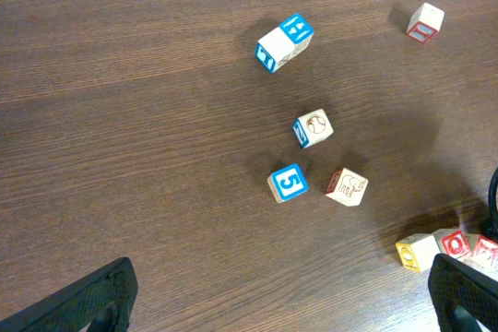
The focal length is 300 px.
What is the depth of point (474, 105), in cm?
40.7
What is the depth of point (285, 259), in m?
0.32
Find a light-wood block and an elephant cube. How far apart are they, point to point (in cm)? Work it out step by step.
Light-wood block: pixel (418, 249), depth ~ 31.5 cm
Elephant cube: pixel (346, 188), depth ~ 31.4 cm
Difference across the image ~ 10.0 cm
Depth difference = 31.5 - 31.4 = 0.1 cm
Straight-line distance = sqrt(difference across the image**2 + depth difference**2) = sqrt(10.0**2 + 0.1**2) = 10.0 cm
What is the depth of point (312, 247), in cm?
32.6
